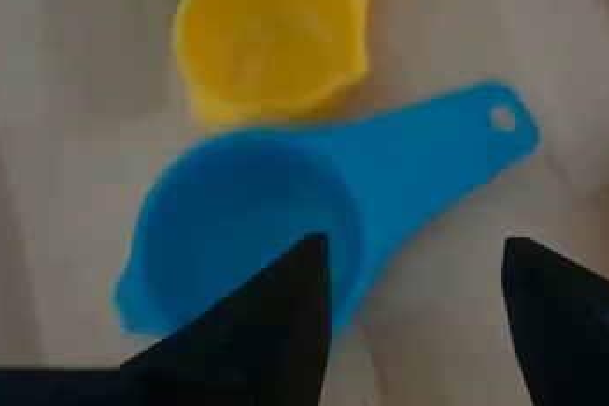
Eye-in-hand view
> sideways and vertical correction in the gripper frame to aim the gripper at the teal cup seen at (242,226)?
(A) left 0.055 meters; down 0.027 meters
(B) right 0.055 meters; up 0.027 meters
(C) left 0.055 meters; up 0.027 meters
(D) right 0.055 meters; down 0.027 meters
A
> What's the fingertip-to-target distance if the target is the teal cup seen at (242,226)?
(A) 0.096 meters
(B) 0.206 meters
A
